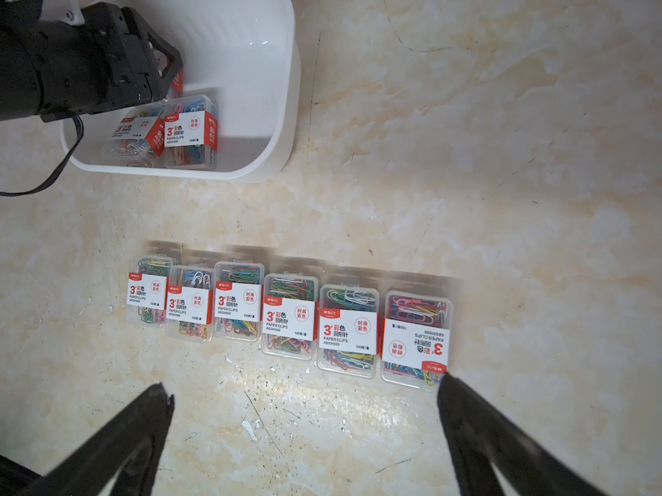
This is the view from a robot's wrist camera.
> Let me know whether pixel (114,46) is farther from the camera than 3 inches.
Yep.
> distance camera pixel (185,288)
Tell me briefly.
Roughly 10.7 inches from the viewpoint.
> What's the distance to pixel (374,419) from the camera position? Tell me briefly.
I'd say 10.3 inches.
